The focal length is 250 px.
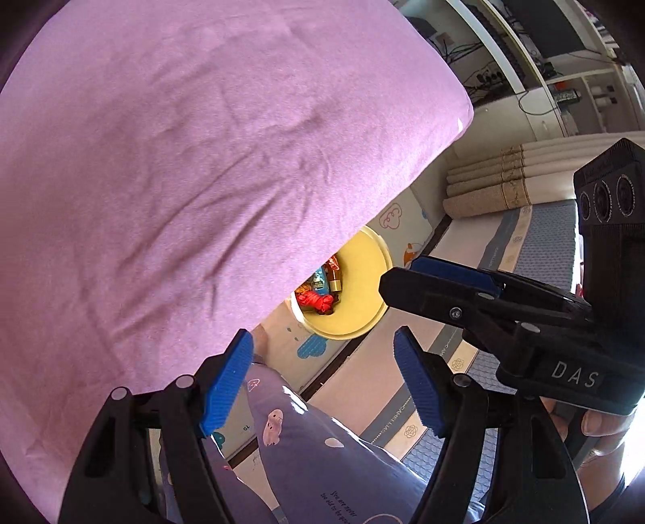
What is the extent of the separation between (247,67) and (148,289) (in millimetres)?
276

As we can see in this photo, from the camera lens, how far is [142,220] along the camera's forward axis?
0.187 metres

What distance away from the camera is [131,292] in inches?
7.05

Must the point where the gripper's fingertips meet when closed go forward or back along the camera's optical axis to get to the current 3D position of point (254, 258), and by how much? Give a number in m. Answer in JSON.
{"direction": "forward", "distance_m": 0.101}

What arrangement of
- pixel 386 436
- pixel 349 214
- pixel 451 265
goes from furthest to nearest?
1. pixel 386 436
2. pixel 349 214
3. pixel 451 265

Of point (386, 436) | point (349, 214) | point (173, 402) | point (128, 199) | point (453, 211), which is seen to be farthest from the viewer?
point (453, 211)

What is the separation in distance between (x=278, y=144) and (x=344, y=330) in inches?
18.58

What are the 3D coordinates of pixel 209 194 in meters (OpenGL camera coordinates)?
(-0.111, 0.073, -0.215)

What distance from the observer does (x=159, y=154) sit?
7.45 inches

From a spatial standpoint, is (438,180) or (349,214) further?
(438,180)

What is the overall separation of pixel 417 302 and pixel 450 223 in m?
1.155

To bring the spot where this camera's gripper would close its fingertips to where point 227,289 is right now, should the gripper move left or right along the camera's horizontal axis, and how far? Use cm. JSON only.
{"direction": "left", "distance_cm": 9.0}

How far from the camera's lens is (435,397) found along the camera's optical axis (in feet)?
0.228

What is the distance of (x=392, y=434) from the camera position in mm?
459

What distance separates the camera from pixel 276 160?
0.240 meters

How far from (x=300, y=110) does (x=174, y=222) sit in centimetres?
19.1

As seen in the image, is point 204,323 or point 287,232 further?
point 287,232

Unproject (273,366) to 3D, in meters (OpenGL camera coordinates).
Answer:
(-0.167, -0.321, -0.765)

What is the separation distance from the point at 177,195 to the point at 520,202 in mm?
1044

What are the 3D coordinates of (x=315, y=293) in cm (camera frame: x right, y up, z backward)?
(-2.6, -7.3, -74.9)

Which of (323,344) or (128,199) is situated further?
(323,344)

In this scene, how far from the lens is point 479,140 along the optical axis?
0.893 metres

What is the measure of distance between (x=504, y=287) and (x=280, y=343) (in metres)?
0.738

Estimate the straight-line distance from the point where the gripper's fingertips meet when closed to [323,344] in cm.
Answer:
75.2

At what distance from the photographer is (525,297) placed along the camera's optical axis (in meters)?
0.111

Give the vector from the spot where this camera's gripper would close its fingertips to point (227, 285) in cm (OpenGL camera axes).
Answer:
(-9.0, 2.0, -8.9)

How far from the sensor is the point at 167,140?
0.630 ft
